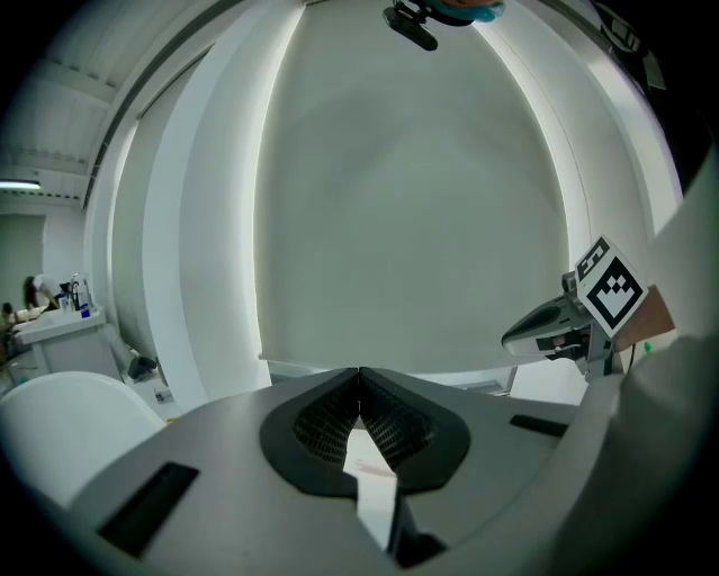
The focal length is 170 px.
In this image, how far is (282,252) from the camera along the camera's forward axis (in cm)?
34.6

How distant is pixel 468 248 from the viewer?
291mm

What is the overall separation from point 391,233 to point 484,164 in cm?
25.5

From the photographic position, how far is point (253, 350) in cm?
38.5

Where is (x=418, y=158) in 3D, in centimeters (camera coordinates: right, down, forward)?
(11.6, -25.7, 27.6)

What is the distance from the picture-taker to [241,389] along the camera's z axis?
1.066 feet

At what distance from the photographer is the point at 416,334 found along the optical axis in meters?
0.332

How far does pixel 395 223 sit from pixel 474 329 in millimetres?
271

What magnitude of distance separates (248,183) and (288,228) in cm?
17.1

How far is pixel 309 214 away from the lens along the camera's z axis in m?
0.325

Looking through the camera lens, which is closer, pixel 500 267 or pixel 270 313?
pixel 500 267

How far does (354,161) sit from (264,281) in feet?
1.075

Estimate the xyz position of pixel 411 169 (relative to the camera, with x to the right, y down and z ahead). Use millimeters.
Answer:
(101, -231, 282)

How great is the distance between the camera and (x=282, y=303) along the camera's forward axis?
1.194 feet

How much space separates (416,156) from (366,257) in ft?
0.749

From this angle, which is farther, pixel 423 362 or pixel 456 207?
pixel 423 362

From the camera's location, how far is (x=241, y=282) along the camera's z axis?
352 mm

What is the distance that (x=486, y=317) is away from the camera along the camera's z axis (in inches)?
12.00

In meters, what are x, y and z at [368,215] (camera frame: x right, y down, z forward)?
(0.017, -0.139, 0.309)

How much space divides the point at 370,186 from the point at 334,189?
7.2 cm
